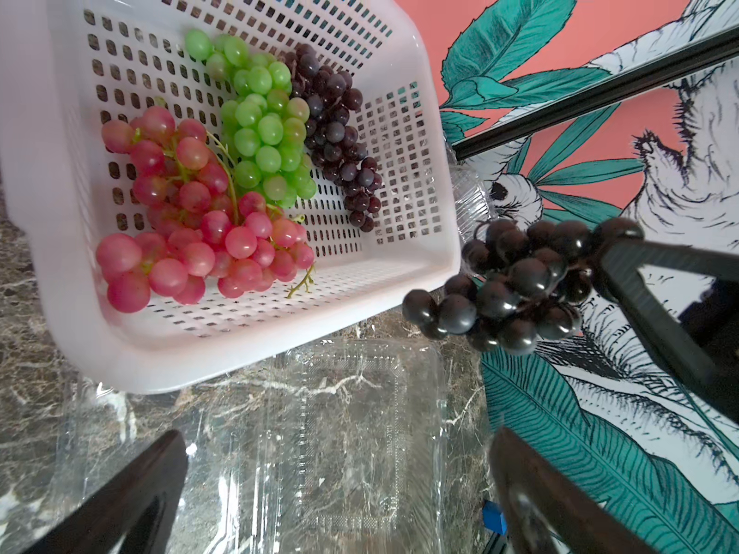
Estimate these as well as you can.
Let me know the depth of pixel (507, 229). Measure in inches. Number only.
6.9
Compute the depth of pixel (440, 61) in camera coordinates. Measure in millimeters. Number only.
492
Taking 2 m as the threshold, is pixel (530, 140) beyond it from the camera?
No
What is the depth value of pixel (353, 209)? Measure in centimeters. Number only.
36.0
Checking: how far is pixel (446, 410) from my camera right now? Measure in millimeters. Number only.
523
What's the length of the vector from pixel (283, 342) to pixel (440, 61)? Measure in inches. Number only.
19.9
